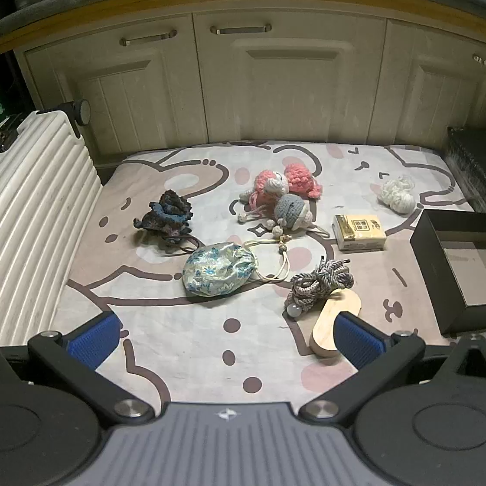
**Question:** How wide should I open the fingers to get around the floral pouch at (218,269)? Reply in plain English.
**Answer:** That'd be about 10.2 centimetres.

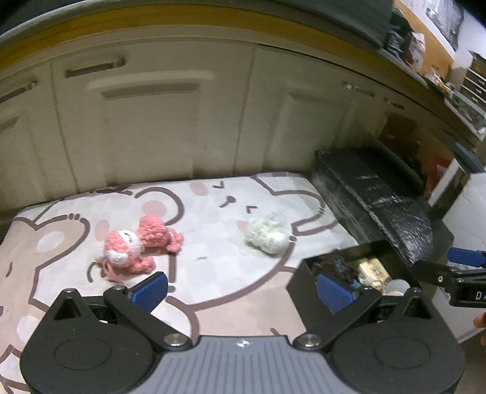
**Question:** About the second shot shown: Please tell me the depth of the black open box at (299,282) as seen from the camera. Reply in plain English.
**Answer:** Roughly 29.1 centimetres.

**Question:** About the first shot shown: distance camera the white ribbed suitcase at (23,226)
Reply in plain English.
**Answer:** 38.8 centimetres or so.

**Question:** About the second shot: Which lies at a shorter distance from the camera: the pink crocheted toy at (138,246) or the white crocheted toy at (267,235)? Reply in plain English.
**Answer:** The pink crocheted toy is nearer.

